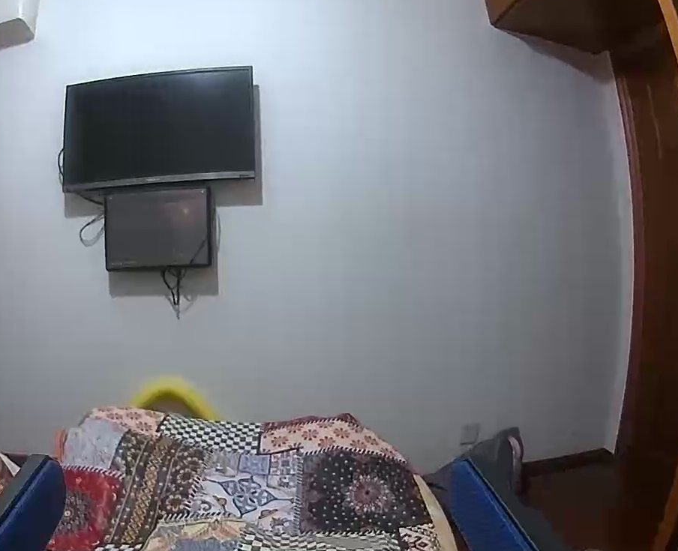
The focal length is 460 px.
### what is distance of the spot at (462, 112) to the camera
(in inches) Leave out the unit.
70

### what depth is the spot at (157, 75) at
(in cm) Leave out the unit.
152

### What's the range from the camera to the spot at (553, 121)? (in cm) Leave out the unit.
187

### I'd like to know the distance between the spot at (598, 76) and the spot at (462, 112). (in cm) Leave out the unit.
91

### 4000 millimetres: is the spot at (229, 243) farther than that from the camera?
No.

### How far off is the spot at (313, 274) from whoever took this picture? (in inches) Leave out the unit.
67

